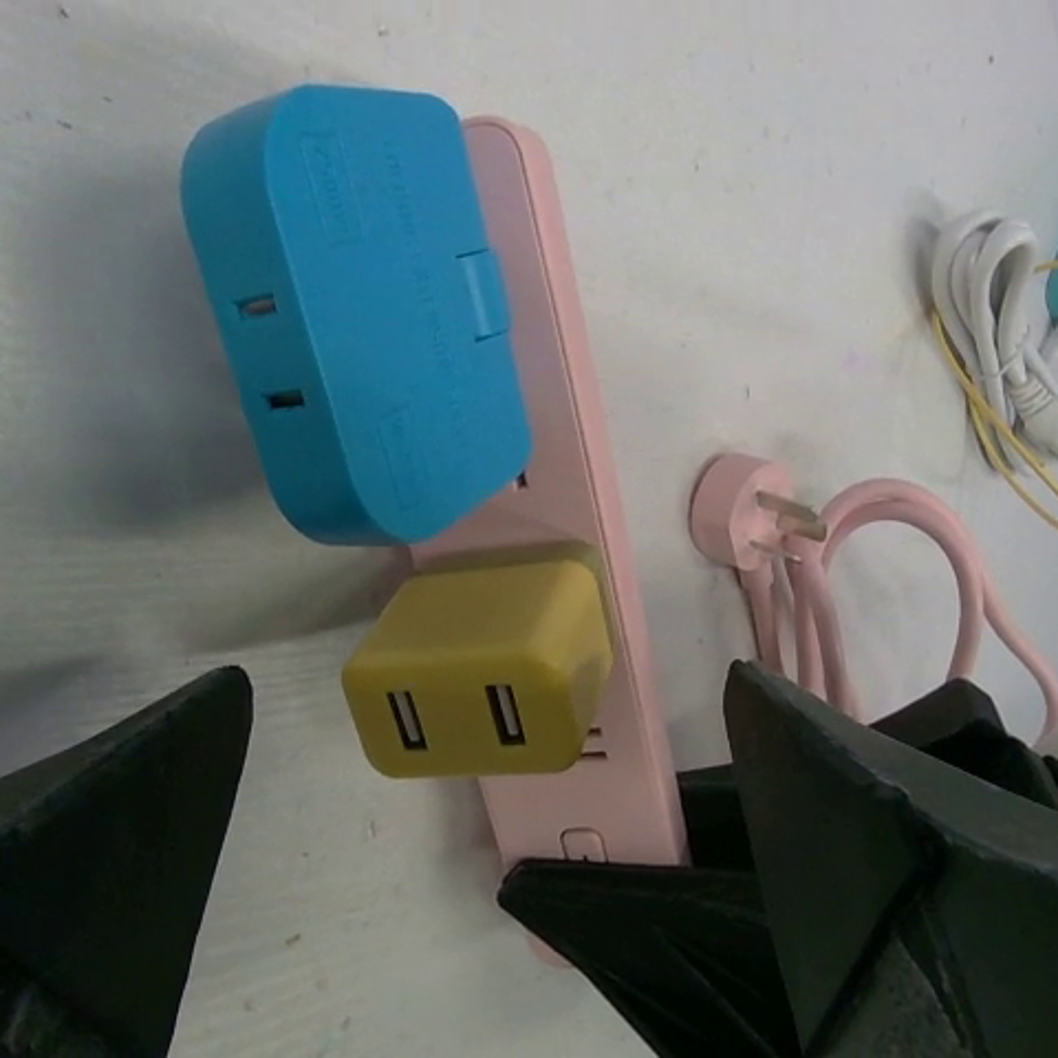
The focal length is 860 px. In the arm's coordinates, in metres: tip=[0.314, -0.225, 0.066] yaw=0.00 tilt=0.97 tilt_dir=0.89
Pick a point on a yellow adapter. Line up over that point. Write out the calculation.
Yellow adapter: pixel (481, 671)
Going straight down, the gripper lands at: (489, 677)
Offset right in the image ~ -0.007 m
Offset up in the image ~ 0.004 m
Image right, in the arm's axes = (cos(yaw), sin(yaw)) = (cos(0.00), sin(0.00)) = (1.000, 0.000)
Image up, in the arm's axes = (-sin(yaw), cos(yaw)) = (0.000, 1.000)
Move = offset right * image right + offset up * image up = -0.007 * (1.000, 0.000) + 0.004 * (0.000, 1.000) = (-0.007, 0.004) m
New position = tip + move = (0.314, -0.225) + (-0.007, 0.004) = (0.307, -0.221) m
Length of the move = sqrt((-0.007)**2 + 0.004**2) = 0.008 m
Lined up already (within 0.02 m)? 0.008 < 0.02, so yes
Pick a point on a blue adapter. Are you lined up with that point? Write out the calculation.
Blue adapter: pixel (353, 276)
Going straight down, the gripper lands at: (489, 677)
Offset right in the image ~ -0.029 m
Offset up in the image ~ 0.064 m
Image right, in the arm's axes = (cos(yaw), sin(yaw)) = (cos(0.00), sin(0.00)) = (1.000, 0.000)
Image up, in the arm's axes = (-sin(yaw), cos(yaw)) = (0.000, 1.000)
Move = offset right * image right + offset up * image up = -0.029 * (1.000, 0.000) + 0.064 * (0.000, 1.000) = (-0.029, 0.064) m
New position = tip + move = (0.314, -0.225) + (-0.029, 0.064) = (0.285, -0.161) m
Length of the move = sqrt((-0.029)**2 + 0.064**2) = 0.070 m
Lined up (within 0.02 m)? 0.070 >= 0.02, so no
